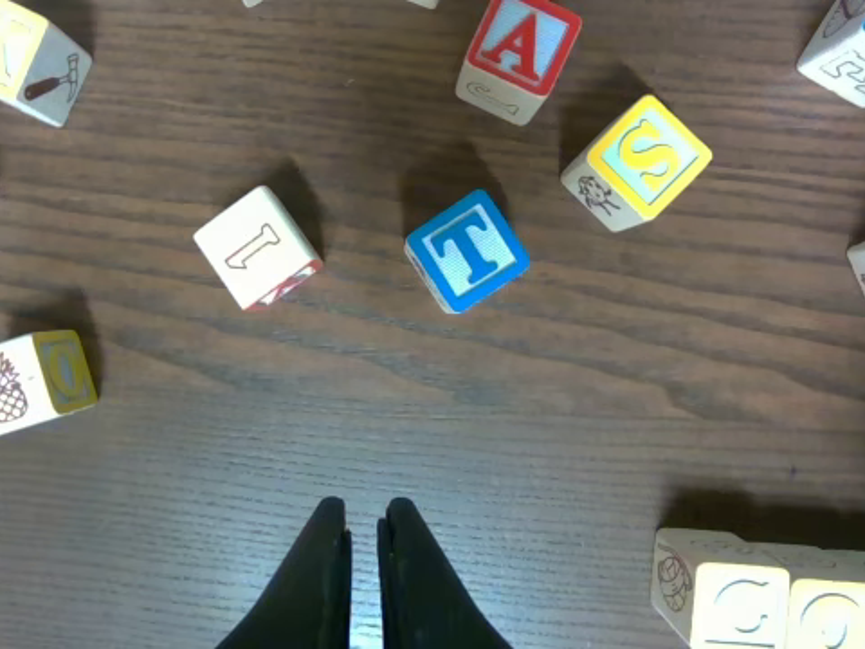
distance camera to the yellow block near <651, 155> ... 186 millimetres
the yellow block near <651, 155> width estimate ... 30 millimetres
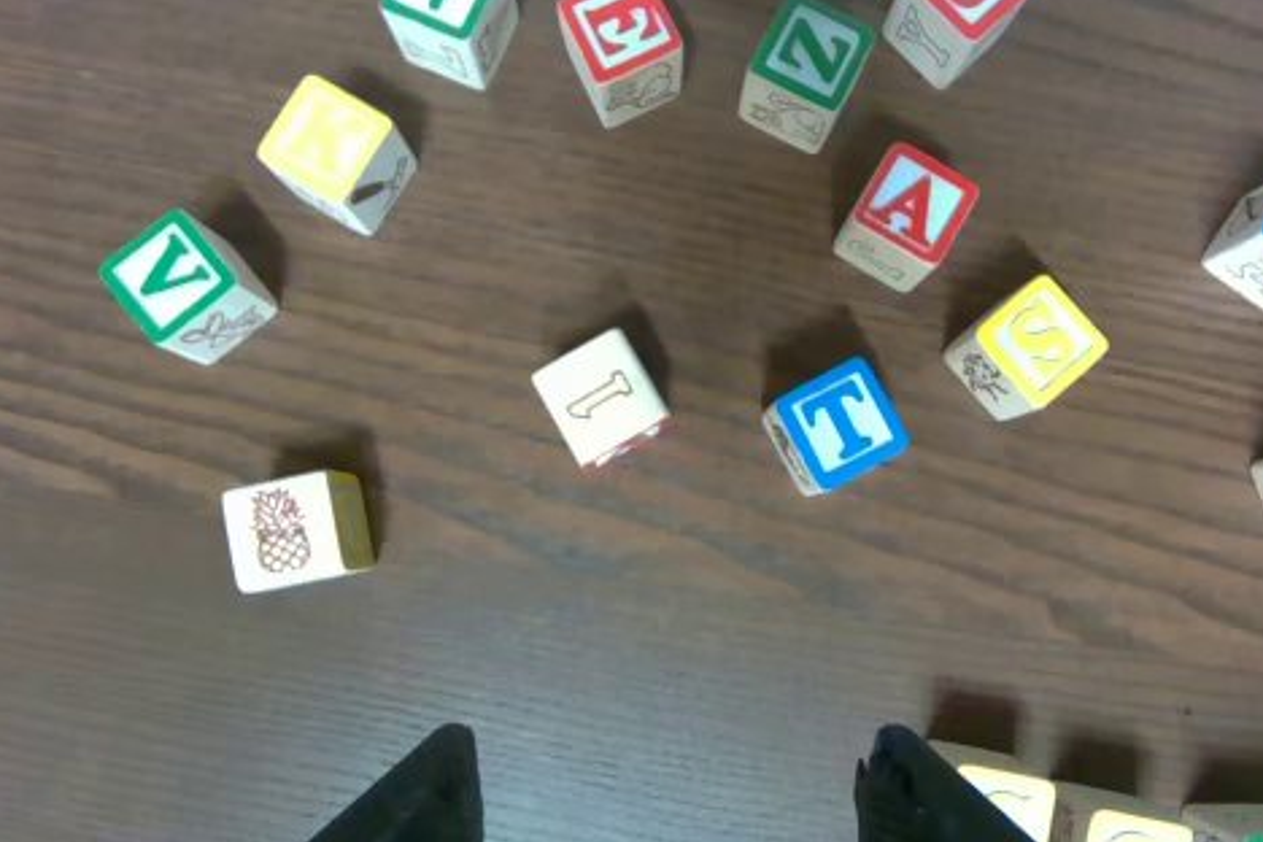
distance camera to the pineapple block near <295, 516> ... 247 millimetres
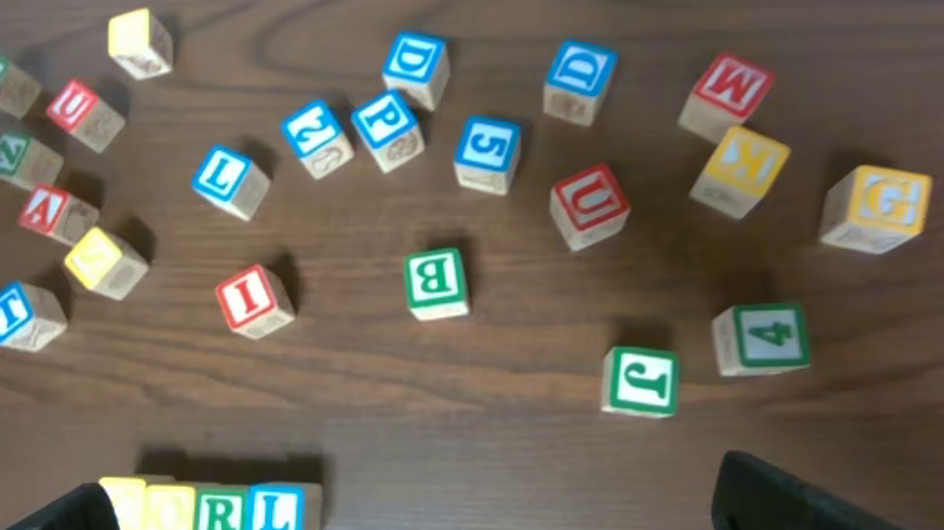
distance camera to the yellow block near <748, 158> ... 293 millimetres
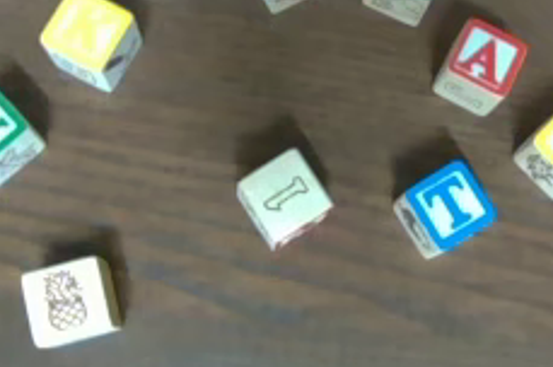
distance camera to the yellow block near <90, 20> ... 337 millimetres
